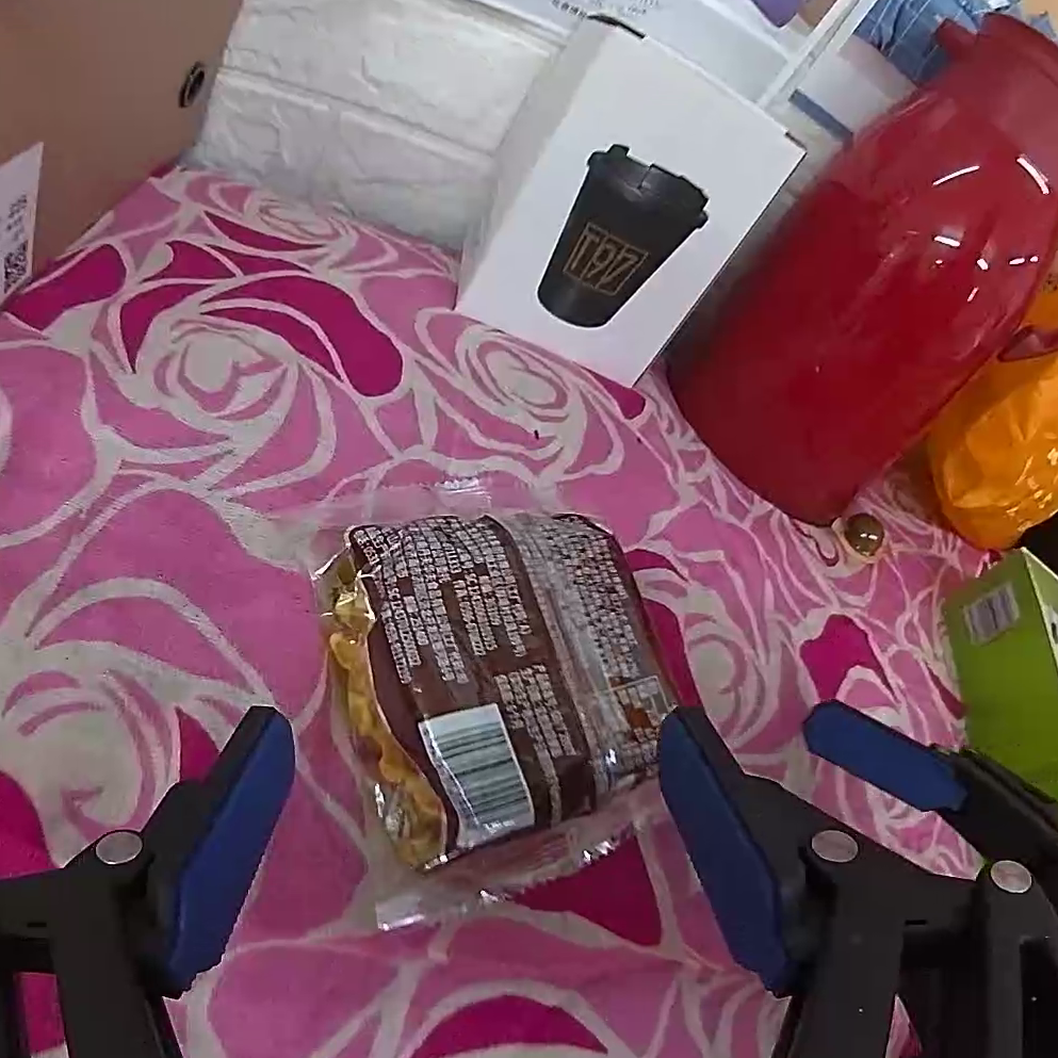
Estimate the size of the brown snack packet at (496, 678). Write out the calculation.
True size ≈ 8.0 cm
Edge pixels: (436, 517), (553, 828)
Size in the image = √((553 - 436)² + (828 - 517)²) = 332 px
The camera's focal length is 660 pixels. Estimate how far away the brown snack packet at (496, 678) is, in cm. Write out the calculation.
Distance from the camera = focal length × true size / size in the image = 660 × 8.0 / 332 = 15.9 cm
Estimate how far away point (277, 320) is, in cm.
22.2
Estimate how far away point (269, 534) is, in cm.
17.5
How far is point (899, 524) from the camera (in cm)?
36.3
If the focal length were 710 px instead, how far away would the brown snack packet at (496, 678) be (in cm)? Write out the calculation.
Distance from the camera = focal length × true size / size in the image = 710 × 8.0 / 332 = 17.1 cm
